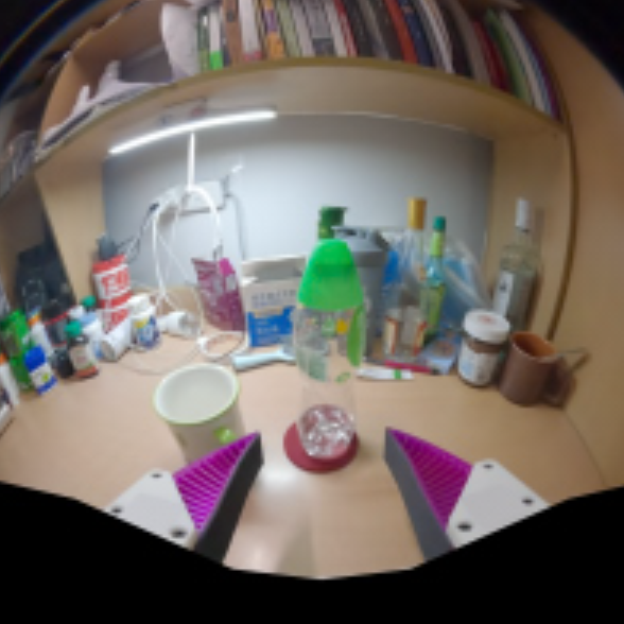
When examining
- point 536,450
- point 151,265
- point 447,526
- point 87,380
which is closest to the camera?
point 447,526

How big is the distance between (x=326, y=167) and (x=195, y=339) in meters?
0.50

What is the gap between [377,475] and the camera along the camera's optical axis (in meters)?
0.27

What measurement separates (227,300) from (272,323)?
0.11m

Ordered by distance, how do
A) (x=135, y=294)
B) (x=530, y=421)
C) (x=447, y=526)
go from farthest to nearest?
1. (x=135, y=294)
2. (x=530, y=421)
3. (x=447, y=526)

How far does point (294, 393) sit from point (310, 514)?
198 mm

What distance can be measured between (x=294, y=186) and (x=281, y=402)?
0.51 m

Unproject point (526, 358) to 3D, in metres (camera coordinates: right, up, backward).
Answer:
(0.311, -0.063, -0.310)

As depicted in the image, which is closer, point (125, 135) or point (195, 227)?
point (125, 135)

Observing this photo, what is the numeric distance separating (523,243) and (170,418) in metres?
0.57

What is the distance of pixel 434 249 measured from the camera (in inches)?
17.52

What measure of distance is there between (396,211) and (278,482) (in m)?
0.64

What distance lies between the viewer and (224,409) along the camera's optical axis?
0.25 m

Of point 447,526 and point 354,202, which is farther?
point 354,202

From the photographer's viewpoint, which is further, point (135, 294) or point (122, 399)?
point (135, 294)

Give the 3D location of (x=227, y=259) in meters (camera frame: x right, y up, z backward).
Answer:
(-0.160, 0.101, -0.507)

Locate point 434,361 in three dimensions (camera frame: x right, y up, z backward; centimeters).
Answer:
(21.1, -8.3, -44.3)

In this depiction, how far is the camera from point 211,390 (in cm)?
31.0

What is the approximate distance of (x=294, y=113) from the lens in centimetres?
44.6

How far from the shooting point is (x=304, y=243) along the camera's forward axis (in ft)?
2.28

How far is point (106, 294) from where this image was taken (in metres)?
0.53

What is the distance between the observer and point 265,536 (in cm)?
19.8

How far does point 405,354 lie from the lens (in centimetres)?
45.7
